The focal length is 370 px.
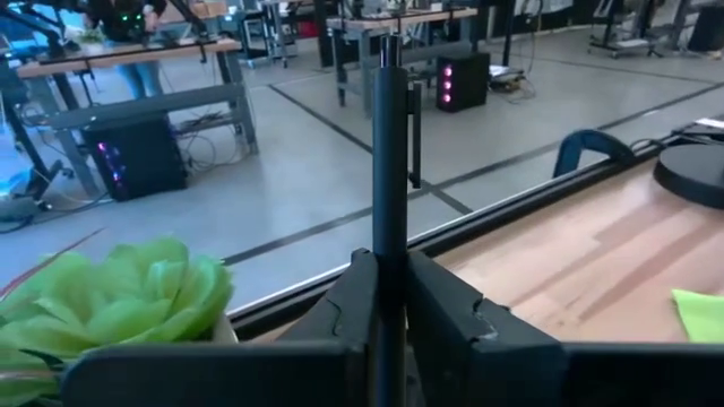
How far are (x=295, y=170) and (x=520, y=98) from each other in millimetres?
2538

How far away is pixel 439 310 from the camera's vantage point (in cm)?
7.5

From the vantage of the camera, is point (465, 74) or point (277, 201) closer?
point (277, 201)

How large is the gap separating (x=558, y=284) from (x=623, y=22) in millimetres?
6467

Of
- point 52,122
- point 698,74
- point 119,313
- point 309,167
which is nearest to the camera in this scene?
point 119,313

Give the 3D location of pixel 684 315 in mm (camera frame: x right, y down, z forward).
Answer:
(275, 94, 311)

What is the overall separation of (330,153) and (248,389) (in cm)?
293.9

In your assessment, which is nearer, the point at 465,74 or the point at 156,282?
the point at 156,282

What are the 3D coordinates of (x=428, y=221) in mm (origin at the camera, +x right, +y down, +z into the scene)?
(353, 79, 2030)

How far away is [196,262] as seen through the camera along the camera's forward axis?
0.17 metres

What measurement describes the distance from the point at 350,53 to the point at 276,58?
2.21 m

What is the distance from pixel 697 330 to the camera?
11.73 inches

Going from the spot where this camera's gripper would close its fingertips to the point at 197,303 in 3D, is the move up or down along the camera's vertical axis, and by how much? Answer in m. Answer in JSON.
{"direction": "down", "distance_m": 0.021}

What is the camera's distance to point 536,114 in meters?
3.37

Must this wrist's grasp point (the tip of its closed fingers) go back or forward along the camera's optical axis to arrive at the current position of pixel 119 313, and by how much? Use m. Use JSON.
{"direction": "forward", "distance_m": 0.037}

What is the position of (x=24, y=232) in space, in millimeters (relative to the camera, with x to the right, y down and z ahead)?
(-2010, 152, 2146)

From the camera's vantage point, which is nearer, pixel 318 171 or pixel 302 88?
pixel 318 171

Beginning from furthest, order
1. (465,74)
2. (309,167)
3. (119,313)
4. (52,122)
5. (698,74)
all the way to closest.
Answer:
(698,74) → (465,74) → (309,167) → (52,122) → (119,313)

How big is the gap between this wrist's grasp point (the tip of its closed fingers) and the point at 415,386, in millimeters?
196

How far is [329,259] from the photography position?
5.882 feet

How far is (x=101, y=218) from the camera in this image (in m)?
2.25

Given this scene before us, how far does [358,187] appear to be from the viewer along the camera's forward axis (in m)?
2.42

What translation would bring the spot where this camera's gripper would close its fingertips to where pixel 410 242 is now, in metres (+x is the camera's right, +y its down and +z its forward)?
(0.041, 0.021, 0.299)

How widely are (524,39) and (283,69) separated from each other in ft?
11.95

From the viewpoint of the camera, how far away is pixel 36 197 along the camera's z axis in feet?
7.53

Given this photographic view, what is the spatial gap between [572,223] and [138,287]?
0.45 meters

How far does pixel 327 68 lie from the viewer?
5308 millimetres
